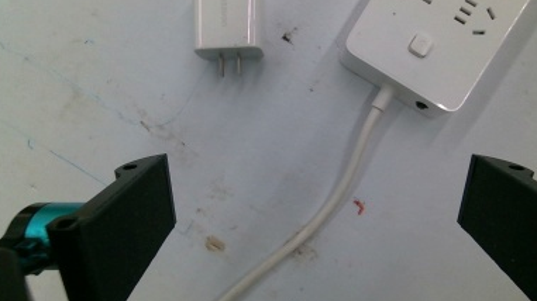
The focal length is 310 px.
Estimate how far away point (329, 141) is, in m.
0.225
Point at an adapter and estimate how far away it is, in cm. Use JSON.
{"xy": [227, 11], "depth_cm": 20.0}
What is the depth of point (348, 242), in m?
0.226
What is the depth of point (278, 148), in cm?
22.7
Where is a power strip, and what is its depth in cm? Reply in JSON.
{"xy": [426, 38], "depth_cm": 19.1}
